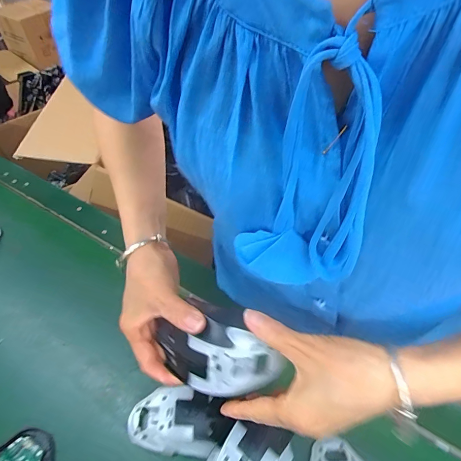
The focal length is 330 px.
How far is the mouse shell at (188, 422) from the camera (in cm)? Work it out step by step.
Edges: (127, 422), (236, 422)
Physical span ≈ 12.3 cm
Span in pixels = 236 − 127 = 109 px
Distance = focal length × physical span ÷ span in pixels = 330 × 12.3 ÷ 109 = 37.2 cm
